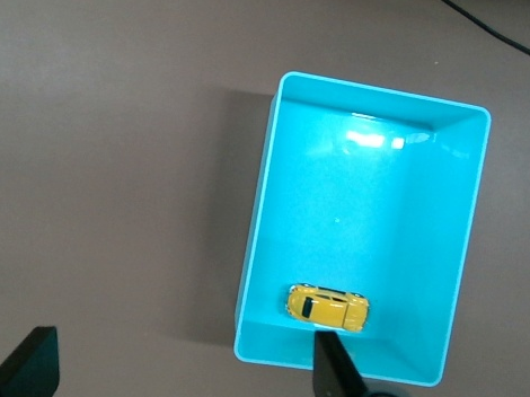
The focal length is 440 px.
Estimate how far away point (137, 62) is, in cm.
55.4
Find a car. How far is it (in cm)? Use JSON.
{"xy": [328, 307], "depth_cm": 55.1}
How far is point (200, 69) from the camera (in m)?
0.56
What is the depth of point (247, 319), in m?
0.58
